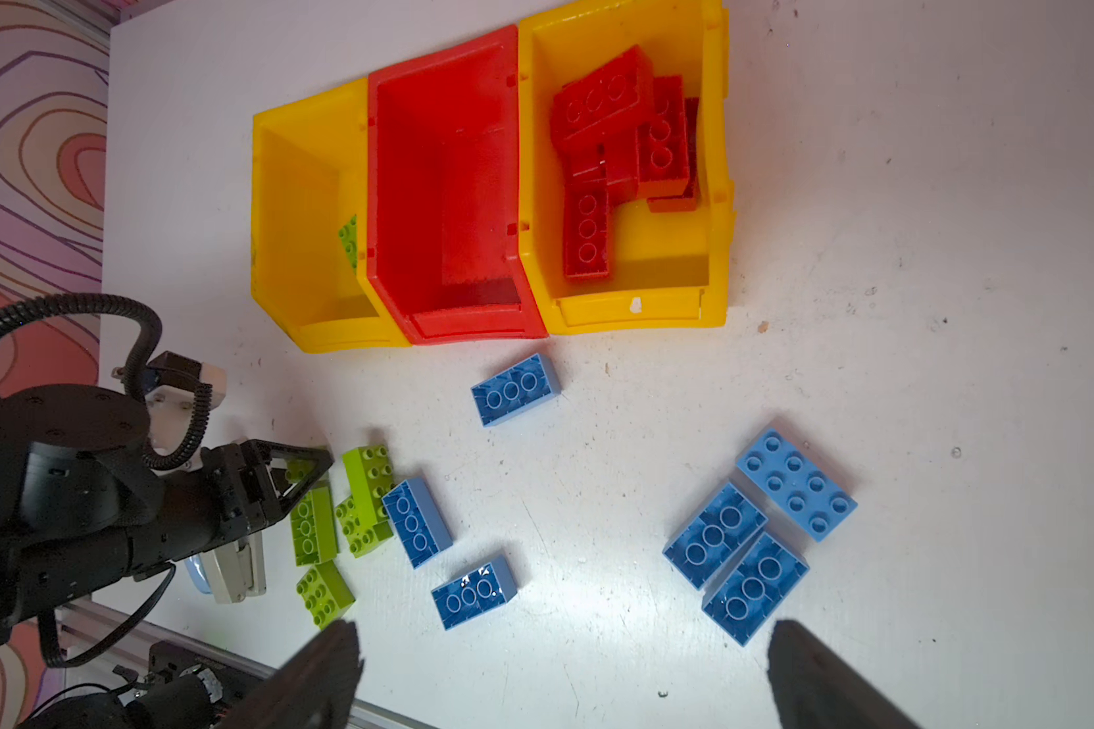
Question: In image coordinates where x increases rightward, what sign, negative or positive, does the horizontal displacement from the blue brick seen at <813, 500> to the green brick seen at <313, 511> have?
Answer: Negative.

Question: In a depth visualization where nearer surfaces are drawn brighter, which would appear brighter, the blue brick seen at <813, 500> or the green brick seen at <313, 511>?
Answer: The blue brick.

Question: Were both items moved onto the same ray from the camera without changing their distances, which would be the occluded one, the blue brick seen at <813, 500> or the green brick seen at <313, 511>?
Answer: The green brick.

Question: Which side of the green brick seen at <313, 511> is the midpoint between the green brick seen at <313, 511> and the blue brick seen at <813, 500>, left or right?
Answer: Right.

